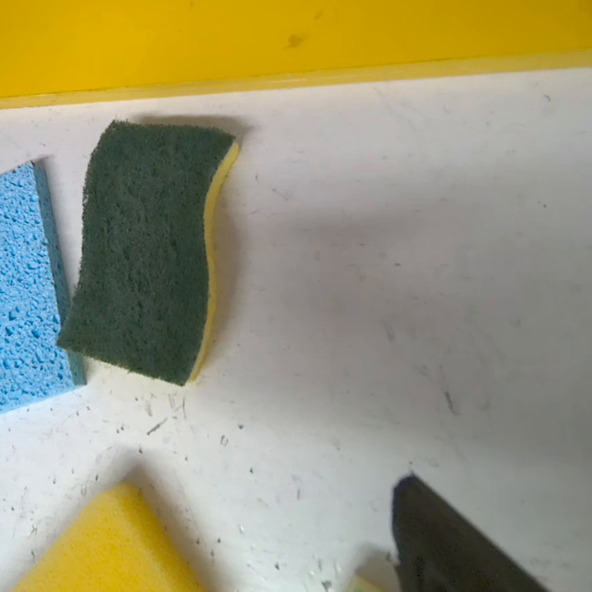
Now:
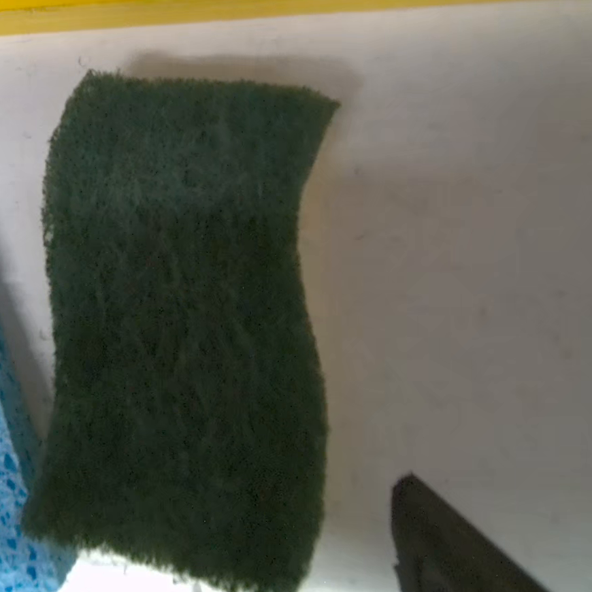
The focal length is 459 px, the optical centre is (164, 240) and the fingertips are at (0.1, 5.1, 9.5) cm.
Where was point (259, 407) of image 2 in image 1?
[175, 284]
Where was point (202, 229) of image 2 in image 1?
[157, 197]
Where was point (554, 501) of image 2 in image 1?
[347, 361]
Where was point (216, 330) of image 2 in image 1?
[158, 246]
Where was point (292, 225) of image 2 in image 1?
[202, 196]
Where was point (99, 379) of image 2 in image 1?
[100, 270]
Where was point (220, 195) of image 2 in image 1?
[169, 181]
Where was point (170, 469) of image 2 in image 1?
[130, 315]
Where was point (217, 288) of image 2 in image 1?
[161, 226]
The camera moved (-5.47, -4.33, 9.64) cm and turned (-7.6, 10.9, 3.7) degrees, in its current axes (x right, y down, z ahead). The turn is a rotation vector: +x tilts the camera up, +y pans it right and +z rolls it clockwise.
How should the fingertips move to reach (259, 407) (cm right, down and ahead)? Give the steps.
Same point in image 1: (175, 284)
Lens distortion: small
Without the rotation = (175, 284) rotated by (7.6, -10.9, -3.7) degrees = (88, 225)
Shift in y = 225 - 407 = -182 px
Pixels from centre = 225 - 240 = -15 px
Depth = (focal length · move down - pixels from centre · move ahead) / shift = (459 · (-4.33) - (-15) · 9.64) / (-182) = (-1987.47 - (-144.6)) / (-182) = -1842.87 / (-182) = 10.1 cm
Right of the camera ≈ 2.1 cm
Down from the camera ≈ 3.4 cm
From the fingertips = (right, down, depth) - fingertips = (2.1, 3.4, 10.1) - (0.1, 5.1, 9.5) = (2.0, -1.7, 0.6) cm
Between the fingers? maybe
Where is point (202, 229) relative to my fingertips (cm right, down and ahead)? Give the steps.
Same point in image 1: (157, 197)
Lens distortion: small
Without the rotation = (157, 197) rotated by (7.6, -10.9, -3.7) degrees = (62, 136)
Shift in x = 62 - 202 = -140 px
Pixels from centre = 62 - 164 = -102 px
Depth = (focal length · move right - pixels from centre · move ahead) / shift = (459 · (-5.47) - (-102) · 9.64) / (-140) = (-2510.73 - (-983.28)) / (-140) = -1527.45 / (-140) = 10.9 cm
Right of the camera = (x - centre x) · depth / focal length = (202 - 164) · 10.9 / 459 = 0.9 cm
Down from the camera = (y - centre y) · depth / focal length = (229 - 240) · 10.9 / 459 = -0.3 cm
From the fingertips = (right, down, depth) - fingertips = (0.9, -0.3, 10.9) - (0.1, 5.1, 9.5) = (0.8, -5.4, 1.4) cm
Between the fingers? no
